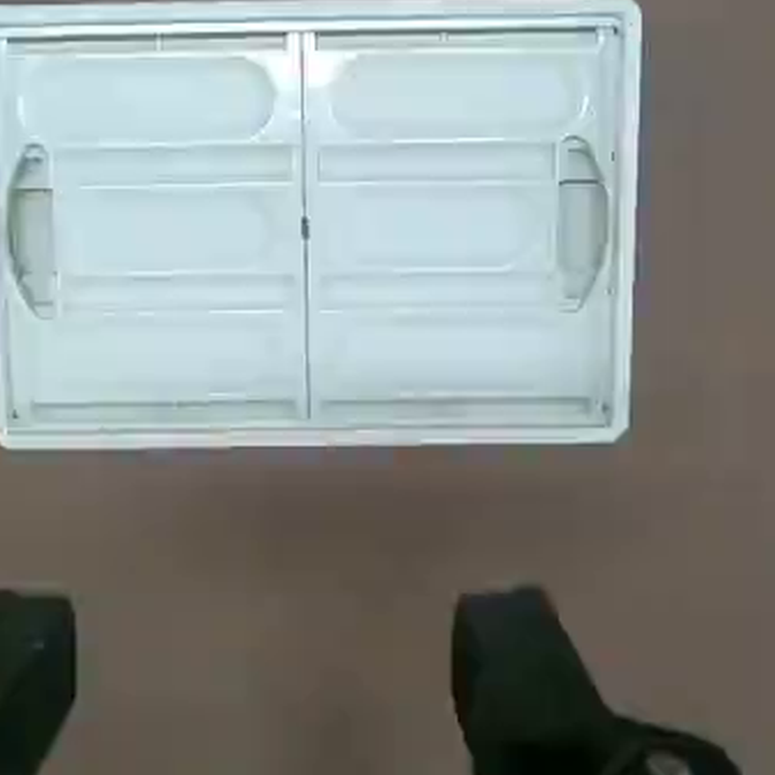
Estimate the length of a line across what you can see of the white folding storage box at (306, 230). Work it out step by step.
True size ≈ 27.6 cm
Edge pixels: (303, 2), (309, 441)
Size in pixels = √((309 − 303)² + (441 − 2)²) = 439 px
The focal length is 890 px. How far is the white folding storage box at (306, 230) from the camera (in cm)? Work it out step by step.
Distance from the camera = focal length × true size ÷ size in pixels = 890 × 27.6 ÷ 439 = 56.0 cm
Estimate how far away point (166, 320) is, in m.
0.583
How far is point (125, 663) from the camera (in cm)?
64.9
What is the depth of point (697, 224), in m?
0.600
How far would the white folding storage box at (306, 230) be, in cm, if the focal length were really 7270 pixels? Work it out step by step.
Distance from the camera = focal length × true size ÷ size in pixels = 7270 × 27.6 ÷ 439 = 457.1 cm
